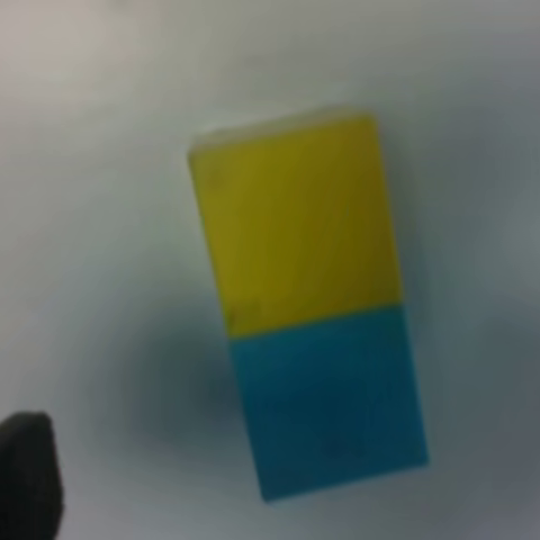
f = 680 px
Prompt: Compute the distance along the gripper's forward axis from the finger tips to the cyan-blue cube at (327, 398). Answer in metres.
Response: 0.04 metres along the approach axis.

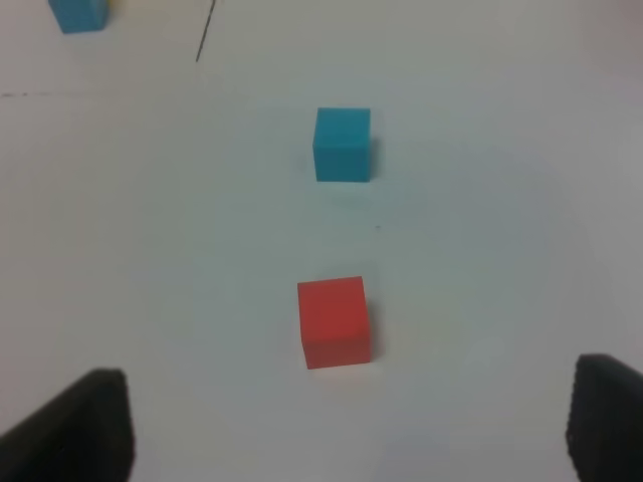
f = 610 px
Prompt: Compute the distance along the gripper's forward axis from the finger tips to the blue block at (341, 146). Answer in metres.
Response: 0.34 metres along the approach axis.

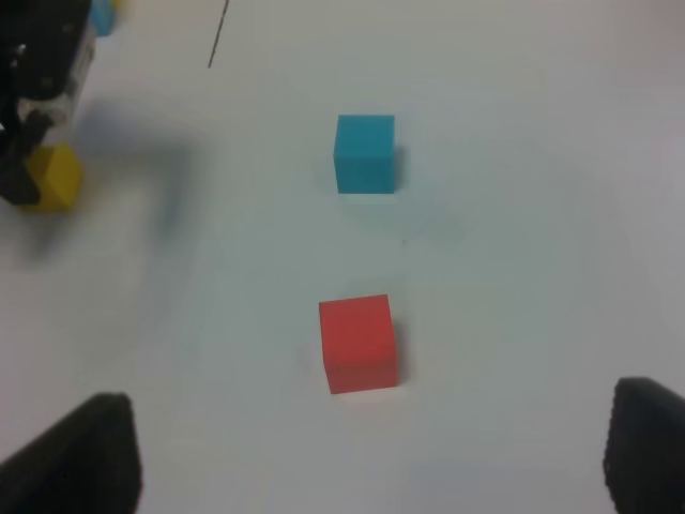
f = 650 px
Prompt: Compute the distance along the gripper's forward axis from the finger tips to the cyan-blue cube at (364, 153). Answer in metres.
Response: 0.34 metres along the approach axis.

